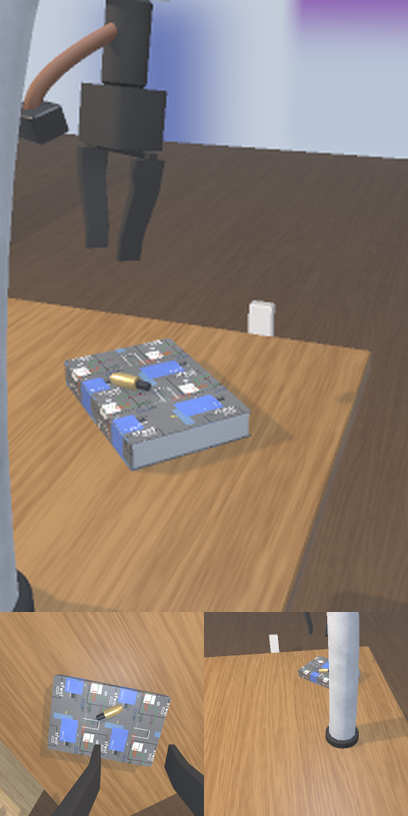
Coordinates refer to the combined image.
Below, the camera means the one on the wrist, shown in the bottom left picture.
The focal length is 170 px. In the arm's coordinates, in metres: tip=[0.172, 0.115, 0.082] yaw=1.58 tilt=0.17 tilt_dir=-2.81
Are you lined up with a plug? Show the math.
Plug: pixel (110, 712)
Spot straight below the gripper: (125, 712)
Gap right in the picture ≈ -0.024 m
Gap up in the picture ≈ 0.002 m
Picture right, in the arm's axes = (cos(yaw), sin(yaw)) = (cos(1.58), sin(1.58)) = (-0.009, 1.000)
Picture up, in the arm's axes = (-sin(yaw), cos(yaw)) = (-1.000, -0.009)
Move = gap right × picture right + gap up × picture up = -0.024 × (-0.009, 1.000) + 0.002 × (-1.000, -0.009) = (-0.002, -0.024) m
New position = tip + move = (0.172, 0.115) + (-0.002, -0.024) = (0.170, 0.091) m
Length of the move = √((-0.002)² + (-0.024)²) = 0.024 m
Lined up (within 0.02 m)? 0.024 ≥ 0.02, so no
